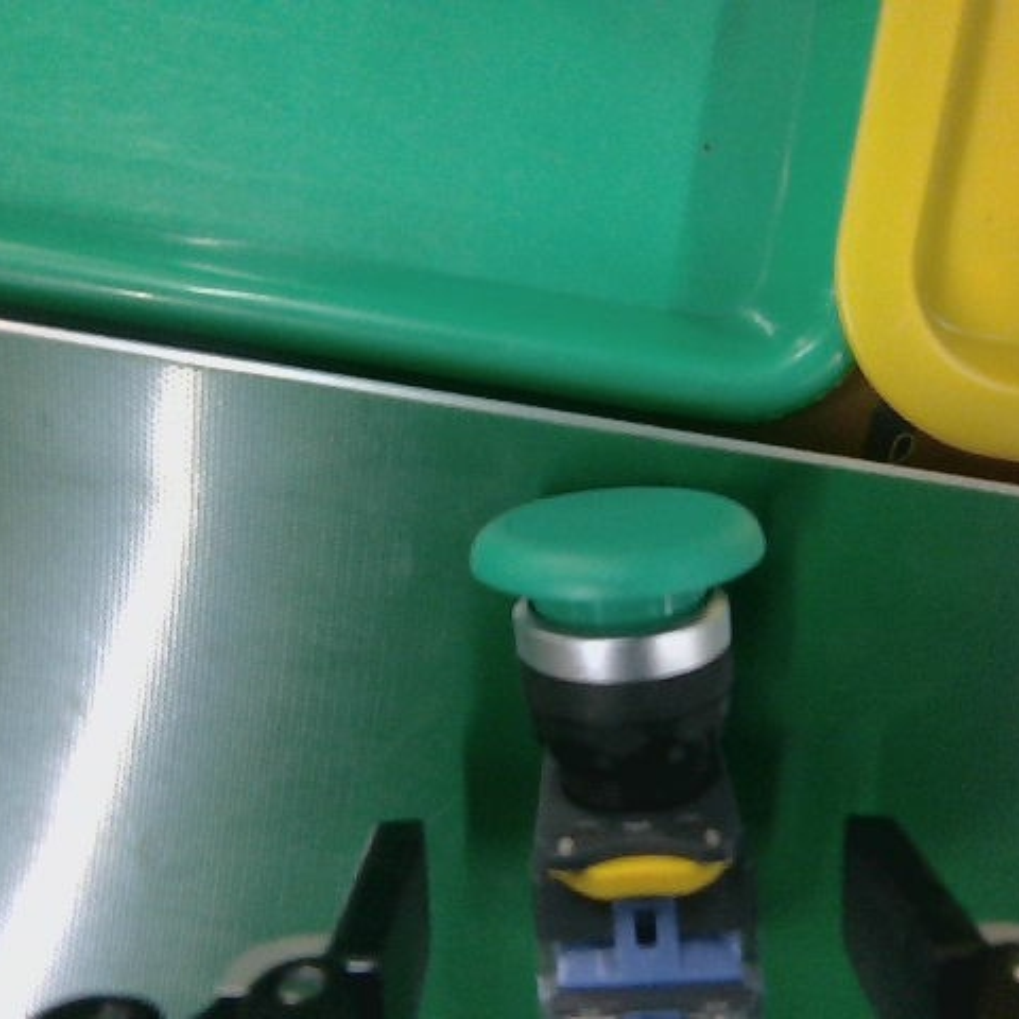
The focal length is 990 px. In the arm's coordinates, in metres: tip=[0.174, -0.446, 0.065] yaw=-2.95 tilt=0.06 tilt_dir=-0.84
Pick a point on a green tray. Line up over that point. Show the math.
Green tray: pixel (561, 200)
Going straight down, the gripper lands at: (630, 864)
Gap right in the image ≈ -0.010 m
Gap up in the image ≈ 0.121 m
Image right, in the arm's axes = (cos(yaw), sin(yaw)) = (cos(-2.95), sin(-2.95)) = (-0.982, -0.190)
Image up, in the arm's axes = (-sin(yaw), cos(yaw)) = (0.190, -0.982)
Move = gap right * image right + gap up * image up = -0.010 * (-0.982, -0.190) + 0.121 * (0.190, -0.982) = (0.033, -0.117) m
Target = tip + move = (0.174, -0.446) + (0.033, -0.117) = (0.207, -0.563) m
Length of the move = sqrt(0.033^2 + (-0.117)^2) = 0.122 m
Lined up already (within 0.02 m)? 0.122 >= 0.02, so no
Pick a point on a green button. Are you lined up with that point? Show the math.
Green button: pixel (608, 561)
Going straight down, the gripper lands at: (630, 864)
Gap right in the image ≈ -0.003 m
Gap up in the image ≈ 0.053 m
Image right, in the arm's axes = (cos(yaw), sin(yaw)) = (cos(-2.95), sin(-2.95)) = (-0.982, -0.190)
Image up, in the arm's axes = (-sin(yaw), cos(yaw)) = (0.190, -0.982)
Move = gap right * image right + gap up * image up = -0.003 * (-0.982, -0.190) + 0.053 * (0.190, -0.982) = (0.013, -0.051) m
Target = tip + move = (0.174, -0.446) + (0.013, -0.051) = (0.187, -0.497) m
Length of the move = sqrt(0.013^2 + (-0.051)^2) = 0.053 m
Lined up (within 0.02 m)? 0.053 >= 0.02, so no
